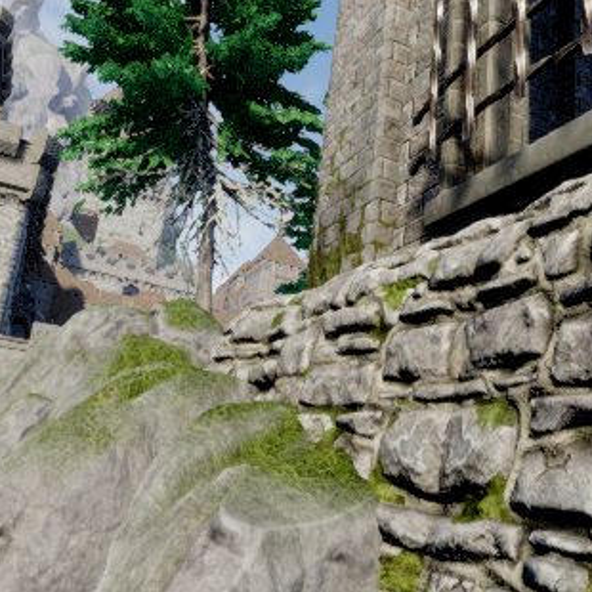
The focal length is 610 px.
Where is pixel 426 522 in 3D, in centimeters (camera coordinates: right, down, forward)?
(62, 108, 290)

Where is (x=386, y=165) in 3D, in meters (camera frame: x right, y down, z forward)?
(0.73, -1.06, 5.08)

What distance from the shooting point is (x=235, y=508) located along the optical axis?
2793 mm

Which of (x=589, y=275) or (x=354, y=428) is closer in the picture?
(x=589, y=275)

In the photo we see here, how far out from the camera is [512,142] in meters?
4.57

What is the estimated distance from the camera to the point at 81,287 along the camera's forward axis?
7430 centimetres

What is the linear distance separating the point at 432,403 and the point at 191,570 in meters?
1.44

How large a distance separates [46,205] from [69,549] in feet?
134

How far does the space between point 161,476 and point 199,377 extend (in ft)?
4.82

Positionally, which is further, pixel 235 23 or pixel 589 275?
pixel 235 23

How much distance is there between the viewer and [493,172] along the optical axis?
3.80m

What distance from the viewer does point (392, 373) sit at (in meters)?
3.51

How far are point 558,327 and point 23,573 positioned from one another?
117 inches

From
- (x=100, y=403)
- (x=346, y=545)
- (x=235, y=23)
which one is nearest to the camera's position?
(x=346, y=545)

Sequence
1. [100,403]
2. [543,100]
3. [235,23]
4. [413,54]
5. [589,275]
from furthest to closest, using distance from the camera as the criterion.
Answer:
[235,23] > [543,100] > [413,54] > [100,403] > [589,275]

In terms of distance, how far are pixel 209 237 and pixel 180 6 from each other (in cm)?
473

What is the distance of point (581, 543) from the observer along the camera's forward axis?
2048 mm

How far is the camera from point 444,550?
2643 mm

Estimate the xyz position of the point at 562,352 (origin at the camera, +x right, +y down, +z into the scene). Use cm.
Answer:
(105, 23, 246)

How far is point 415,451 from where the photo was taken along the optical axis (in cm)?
309

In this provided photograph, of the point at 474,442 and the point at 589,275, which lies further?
the point at 474,442

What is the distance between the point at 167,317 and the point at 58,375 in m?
1.73

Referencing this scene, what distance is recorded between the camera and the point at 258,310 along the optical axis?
566 centimetres
